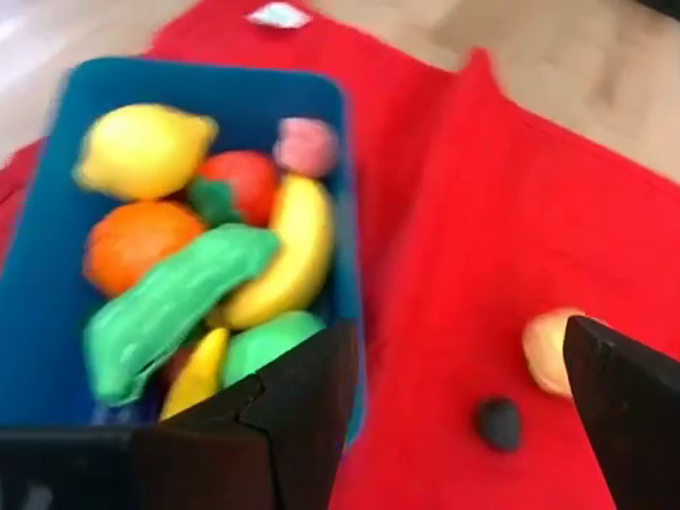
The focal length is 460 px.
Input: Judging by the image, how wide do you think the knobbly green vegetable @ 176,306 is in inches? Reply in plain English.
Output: For the knobbly green vegetable @ 176,306, the width is 1.1 inches.
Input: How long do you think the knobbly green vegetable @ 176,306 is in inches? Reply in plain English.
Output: Taking its longest dimension, the knobbly green vegetable @ 176,306 measures about 3.3 inches.
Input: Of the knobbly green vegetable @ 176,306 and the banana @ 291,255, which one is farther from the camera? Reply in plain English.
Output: As for the banana @ 291,255 and the knobbly green vegetable @ 176,306, the farther away is the banana.
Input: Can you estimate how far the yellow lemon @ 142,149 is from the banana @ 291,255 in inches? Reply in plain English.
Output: distance from the banana @ 291,255 to the yellow lemon @ 142,149 is roughly 3.2 inches
